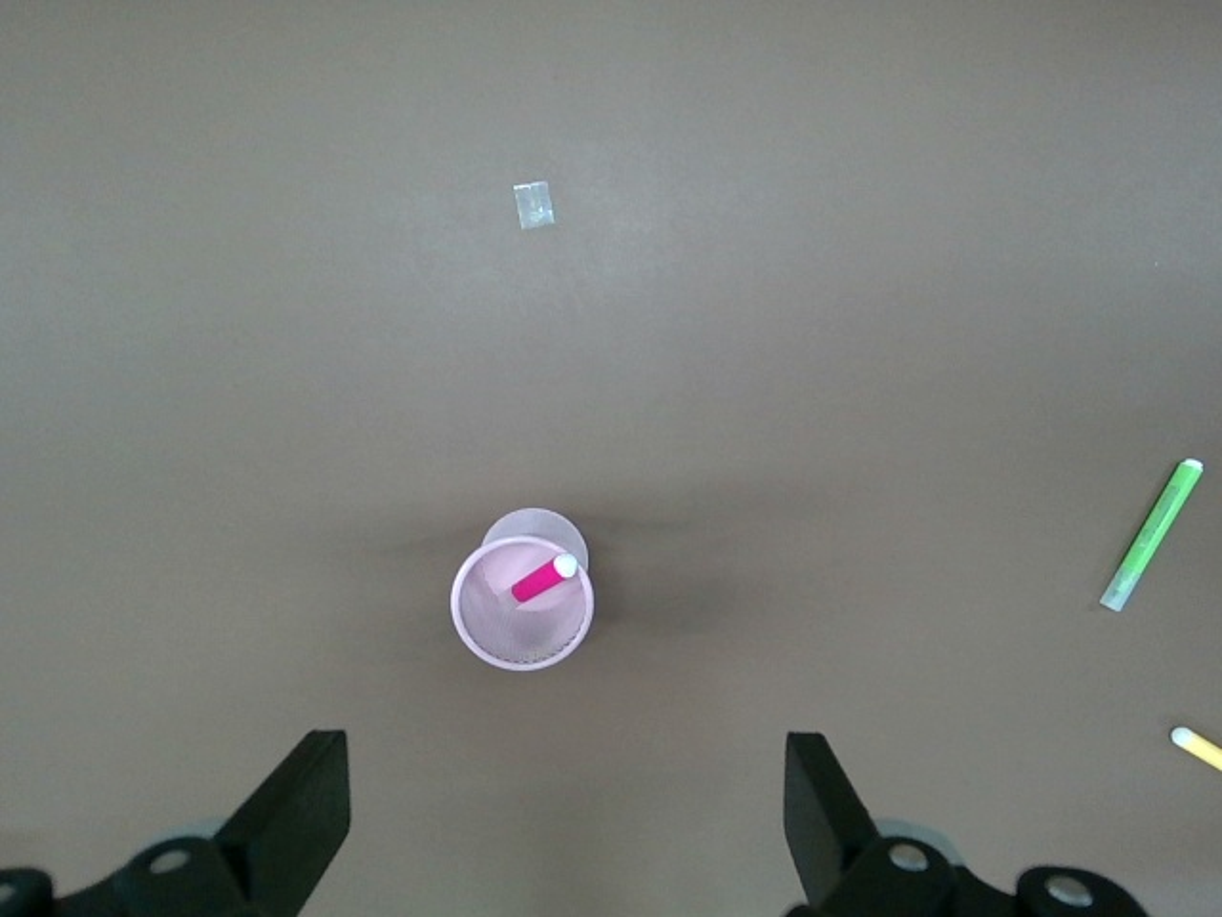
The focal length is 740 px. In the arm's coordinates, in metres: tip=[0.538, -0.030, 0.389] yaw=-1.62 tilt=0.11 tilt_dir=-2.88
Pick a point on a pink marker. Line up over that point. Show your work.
Pink marker: pixel (562, 568)
Going straight down, the gripper lands at: (585, 451)
Gap right in the image ≈ -0.014 m
Gap up in the image ≈ -0.055 m
Image right, in the arm's axes = (cos(yaw), sin(yaw)) = (cos(-1.62), sin(-1.62)) = (-0.049, -0.999)
Image up, in the arm's axes = (-sin(yaw), cos(yaw)) = (0.999, -0.049)
Move = gap right × image right + gap up × image up = -0.014 × (-0.049, -0.999) + (-0.055) × (0.999, -0.049) = (-0.054, 0.017) m
Goal = tip + move = (0.538, -0.030) + (-0.054, 0.017) = (0.484, -0.013) m
Distance to move = √((-0.054)² + 0.017²) = 0.057 m
Lined up before moving (within 0.02 m)? 0.057 ≥ 0.02, so no
